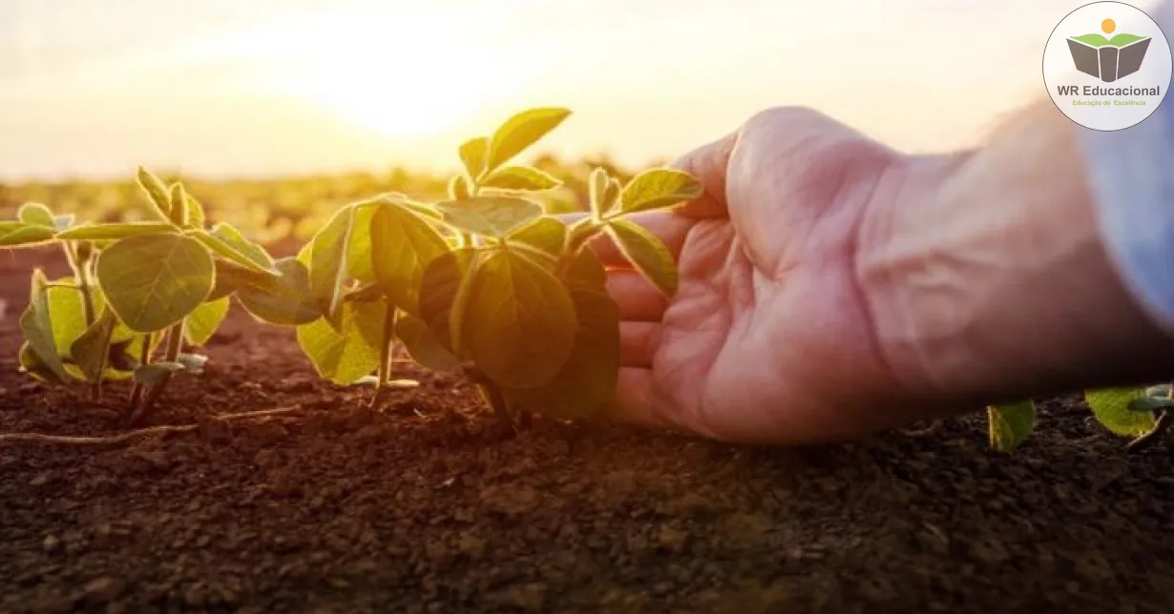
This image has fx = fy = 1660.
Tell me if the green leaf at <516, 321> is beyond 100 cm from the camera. no
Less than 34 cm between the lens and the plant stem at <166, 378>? no
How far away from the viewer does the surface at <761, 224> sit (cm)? roughly 48.9 cm
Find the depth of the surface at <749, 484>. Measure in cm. roughly 46.0 cm
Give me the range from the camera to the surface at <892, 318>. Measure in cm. roughly 43.9 cm
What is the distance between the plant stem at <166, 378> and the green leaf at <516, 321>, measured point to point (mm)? roughly 126 mm
